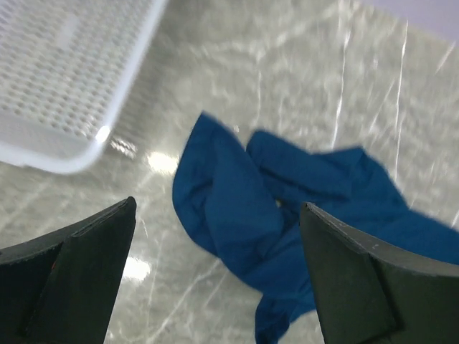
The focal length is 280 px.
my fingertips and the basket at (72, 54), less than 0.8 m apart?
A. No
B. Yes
B
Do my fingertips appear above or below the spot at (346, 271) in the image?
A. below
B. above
B
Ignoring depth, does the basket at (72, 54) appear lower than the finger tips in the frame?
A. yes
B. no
B
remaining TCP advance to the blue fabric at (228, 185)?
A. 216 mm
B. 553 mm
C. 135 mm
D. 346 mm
C
